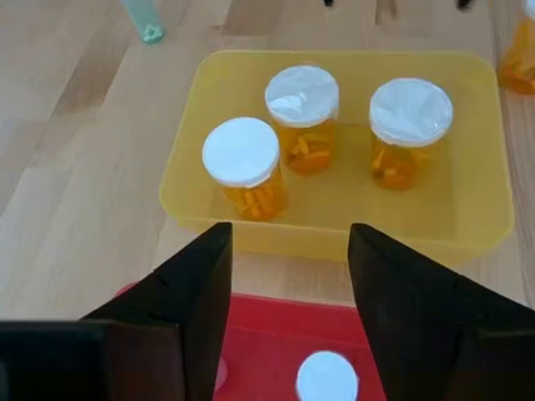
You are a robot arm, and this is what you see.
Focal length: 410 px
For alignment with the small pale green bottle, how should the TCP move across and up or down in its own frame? Left by 11.5 centimetres and up by 7.5 centimetres
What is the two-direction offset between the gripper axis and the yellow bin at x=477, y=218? Right by 12.4 centimetres and down by 5.1 centimetres
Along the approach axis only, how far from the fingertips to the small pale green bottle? Approx. 29.9 centimetres
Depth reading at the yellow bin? Approx. 24.4 centimetres
